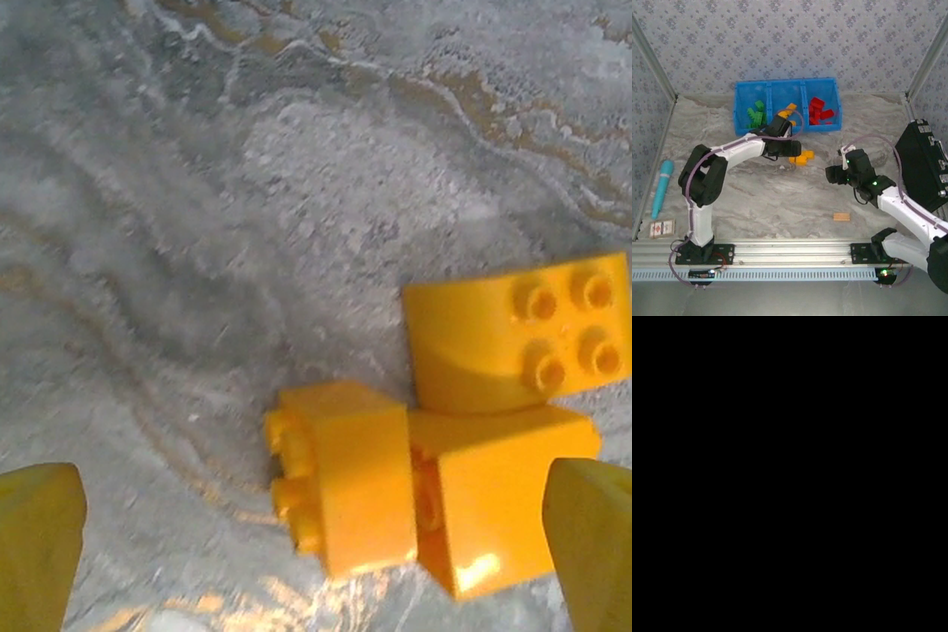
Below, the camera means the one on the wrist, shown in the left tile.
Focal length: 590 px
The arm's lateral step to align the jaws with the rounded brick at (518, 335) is 4.8 cm to the right.
